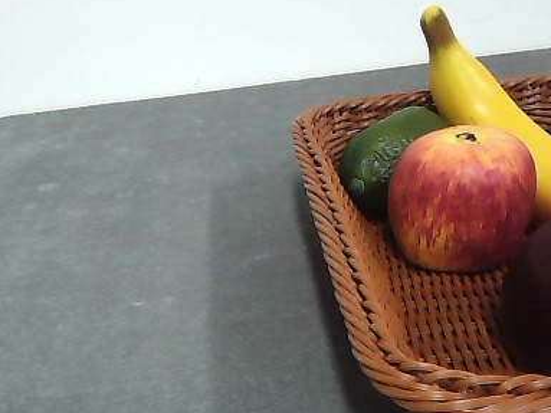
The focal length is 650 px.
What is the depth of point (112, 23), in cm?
67.4
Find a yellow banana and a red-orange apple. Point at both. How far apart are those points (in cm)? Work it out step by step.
Yellow banana: pixel (468, 95), depth ≈ 38.2 cm
Red-orange apple: pixel (462, 187), depth ≈ 30.7 cm
Offset across the image ≈ 7.4 cm
Depth offset = 38.2 - 30.7 = 7.5 cm
Total distance = √(offset across the image² + depth offset²) = √(7.4² + 7.5²) = 10.5 cm
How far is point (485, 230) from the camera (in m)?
0.313
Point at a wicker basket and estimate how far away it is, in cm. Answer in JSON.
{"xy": [423, 331], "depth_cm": 30.7}
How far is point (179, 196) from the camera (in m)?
0.493
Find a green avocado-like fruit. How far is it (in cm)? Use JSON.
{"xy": [373, 151], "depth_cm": 37.7}
